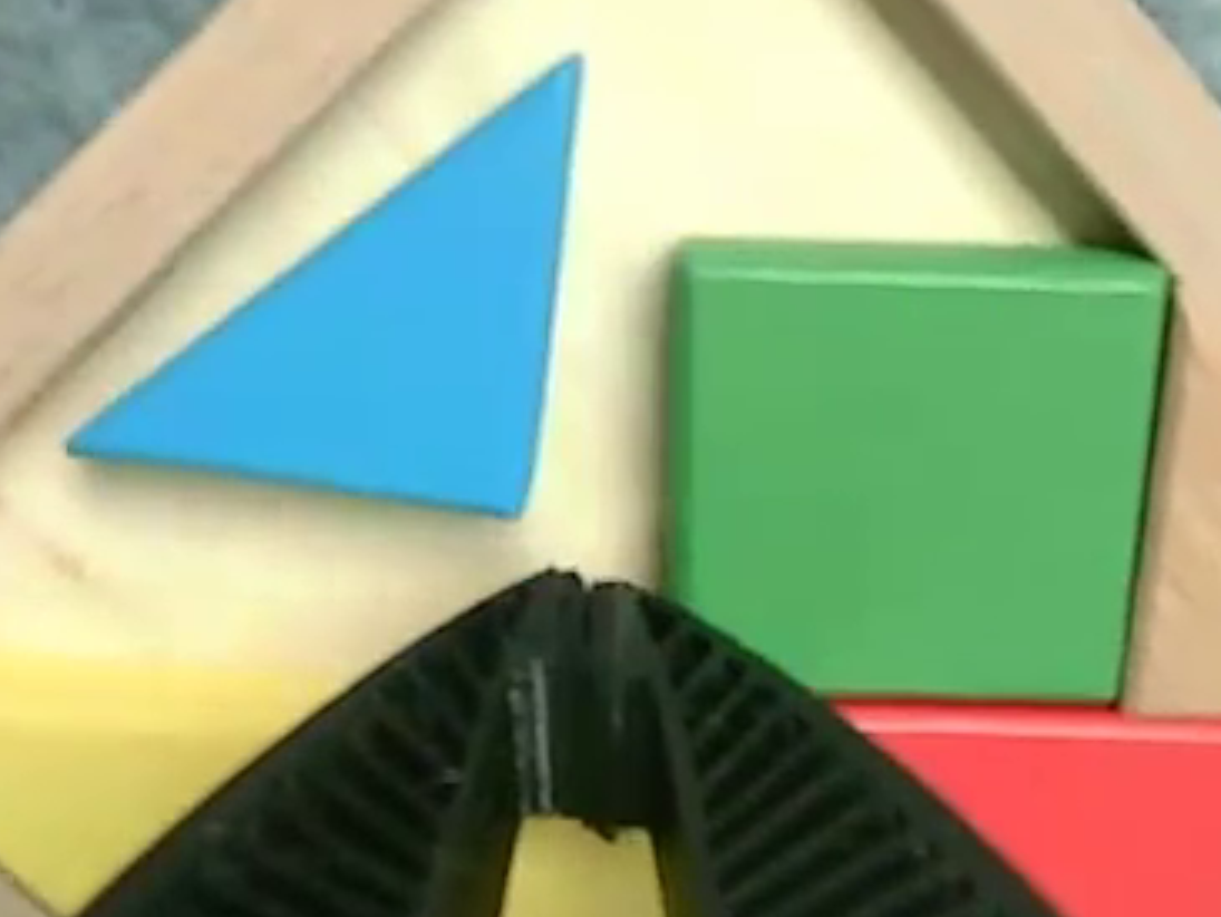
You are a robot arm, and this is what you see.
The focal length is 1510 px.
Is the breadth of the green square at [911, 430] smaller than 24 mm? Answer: No.
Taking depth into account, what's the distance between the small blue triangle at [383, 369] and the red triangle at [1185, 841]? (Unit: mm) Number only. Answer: 73
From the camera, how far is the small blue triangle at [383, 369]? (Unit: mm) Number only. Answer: 111
